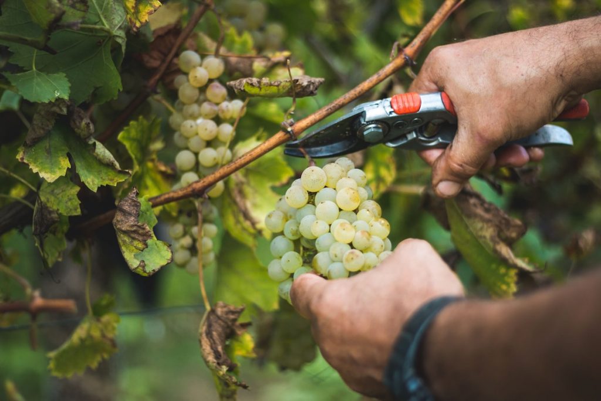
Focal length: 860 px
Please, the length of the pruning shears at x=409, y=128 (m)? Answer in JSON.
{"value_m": 0.206}
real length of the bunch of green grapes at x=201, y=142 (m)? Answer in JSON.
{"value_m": 0.155}
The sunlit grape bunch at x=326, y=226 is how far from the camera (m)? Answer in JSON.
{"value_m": 0.524}
